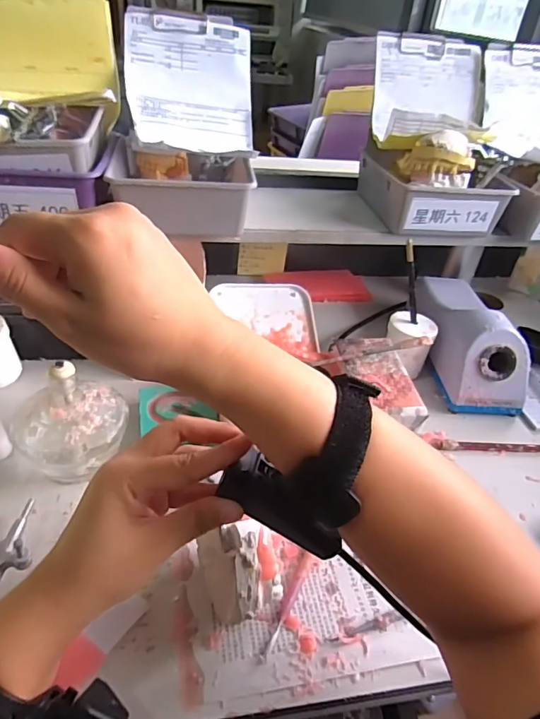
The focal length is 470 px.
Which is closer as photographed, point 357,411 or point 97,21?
point 357,411

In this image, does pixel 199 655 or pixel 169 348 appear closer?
pixel 169 348

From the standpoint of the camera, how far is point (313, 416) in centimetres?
22.9

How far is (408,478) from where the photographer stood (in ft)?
0.77

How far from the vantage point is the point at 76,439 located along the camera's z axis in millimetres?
385

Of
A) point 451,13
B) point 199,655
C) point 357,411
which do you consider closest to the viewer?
point 357,411

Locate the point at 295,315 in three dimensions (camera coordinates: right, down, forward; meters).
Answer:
(0.031, -0.053, 0.570)

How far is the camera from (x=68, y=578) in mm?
246

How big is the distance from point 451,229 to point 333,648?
487 mm

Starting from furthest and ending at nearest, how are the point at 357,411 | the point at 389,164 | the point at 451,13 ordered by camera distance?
1. the point at 451,13
2. the point at 389,164
3. the point at 357,411

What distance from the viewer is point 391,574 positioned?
249mm

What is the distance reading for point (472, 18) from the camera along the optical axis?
61.41 inches

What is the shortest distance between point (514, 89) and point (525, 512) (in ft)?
1.91

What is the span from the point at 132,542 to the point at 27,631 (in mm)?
66

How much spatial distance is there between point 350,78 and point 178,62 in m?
0.39

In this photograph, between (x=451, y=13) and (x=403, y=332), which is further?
(x=451, y=13)

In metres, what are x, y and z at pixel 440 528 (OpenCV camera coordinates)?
(0.085, 0.084, 0.233)

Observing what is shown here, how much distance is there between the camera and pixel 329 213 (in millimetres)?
615

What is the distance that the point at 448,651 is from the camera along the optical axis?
10.13 inches

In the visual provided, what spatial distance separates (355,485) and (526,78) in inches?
28.23

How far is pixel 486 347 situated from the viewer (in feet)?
1.70

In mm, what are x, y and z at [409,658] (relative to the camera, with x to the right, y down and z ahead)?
(98, 211, 332)

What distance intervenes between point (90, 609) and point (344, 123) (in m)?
0.89
